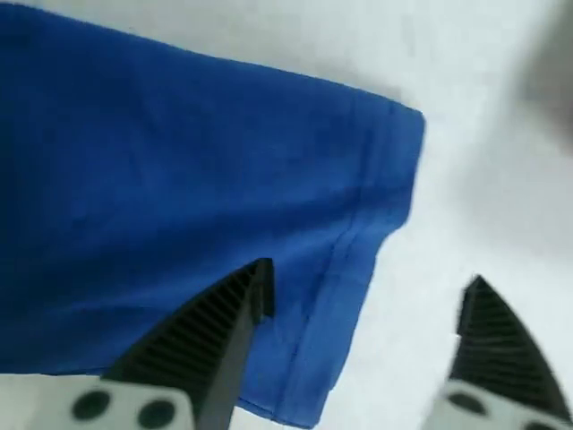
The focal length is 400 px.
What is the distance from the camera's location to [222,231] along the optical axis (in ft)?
0.55

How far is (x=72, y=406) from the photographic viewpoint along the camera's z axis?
71 mm

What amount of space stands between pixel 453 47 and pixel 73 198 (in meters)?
0.16

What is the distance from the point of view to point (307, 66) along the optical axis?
0.15 meters

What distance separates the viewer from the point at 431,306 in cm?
18.9

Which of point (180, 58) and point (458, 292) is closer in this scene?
point (180, 58)

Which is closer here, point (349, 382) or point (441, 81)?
point (441, 81)

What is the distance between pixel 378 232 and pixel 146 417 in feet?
0.41

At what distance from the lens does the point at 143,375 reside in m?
0.08

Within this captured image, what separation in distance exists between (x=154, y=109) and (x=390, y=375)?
0.17 metres

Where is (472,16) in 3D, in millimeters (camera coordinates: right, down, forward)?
(64, -72, 147)

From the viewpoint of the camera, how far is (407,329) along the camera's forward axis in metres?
0.19

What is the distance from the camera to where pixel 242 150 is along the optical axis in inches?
6.20

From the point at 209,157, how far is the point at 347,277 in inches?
3.16

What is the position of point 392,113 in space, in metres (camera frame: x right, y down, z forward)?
(0.037, -0.040, 0.157)

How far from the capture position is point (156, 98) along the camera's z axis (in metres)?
0.15

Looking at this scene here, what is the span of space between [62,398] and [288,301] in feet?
0.39

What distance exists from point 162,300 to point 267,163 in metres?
0.07

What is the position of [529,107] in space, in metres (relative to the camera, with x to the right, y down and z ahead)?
(0.090, -0.042, 0.157)

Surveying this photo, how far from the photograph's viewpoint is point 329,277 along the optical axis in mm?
181

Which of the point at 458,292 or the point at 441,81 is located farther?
the point at 458,292
